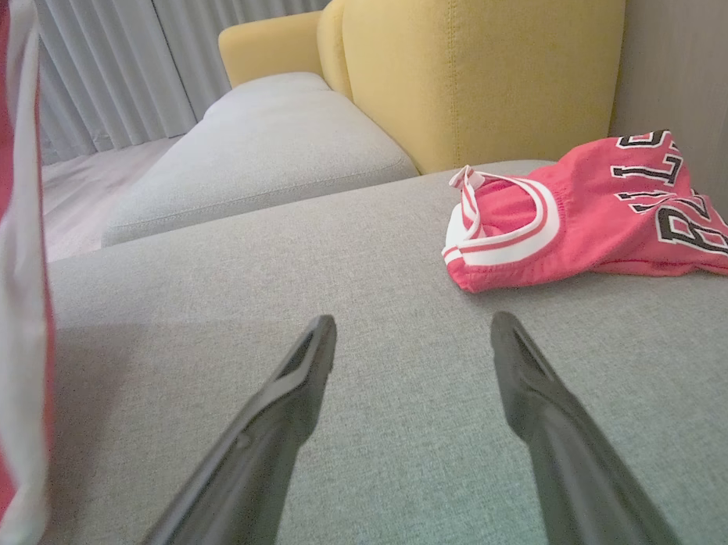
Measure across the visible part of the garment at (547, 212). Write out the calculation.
True size ≈ 19.4 cm
Edges: (450, 217), (712, 204)
Size in the image = sqrt((712 - 450)^2 + (217 - 204)^2) = 262 px
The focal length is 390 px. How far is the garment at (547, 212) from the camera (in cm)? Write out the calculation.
Depth = focal length * true size / size in the image = 390 * 19.4 / 262 = 28.9 cm
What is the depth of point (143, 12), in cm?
282.1
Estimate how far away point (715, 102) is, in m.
0.493
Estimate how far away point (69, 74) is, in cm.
287.9
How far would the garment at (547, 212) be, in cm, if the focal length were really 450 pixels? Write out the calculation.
Depth = focal length * true size / size in the image = 450 * 19.4 / 262 = 33.3 cm
